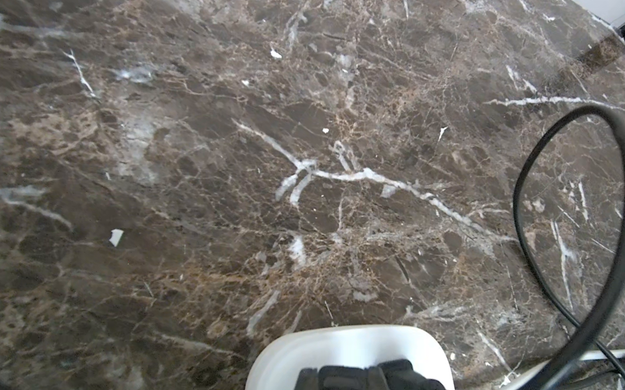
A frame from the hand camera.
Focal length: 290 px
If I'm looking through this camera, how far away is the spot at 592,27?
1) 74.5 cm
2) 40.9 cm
2
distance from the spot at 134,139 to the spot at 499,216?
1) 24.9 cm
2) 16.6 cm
1
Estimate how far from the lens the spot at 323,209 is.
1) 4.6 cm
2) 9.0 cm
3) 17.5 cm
3
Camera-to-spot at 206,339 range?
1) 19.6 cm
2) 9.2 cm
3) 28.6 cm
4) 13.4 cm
4
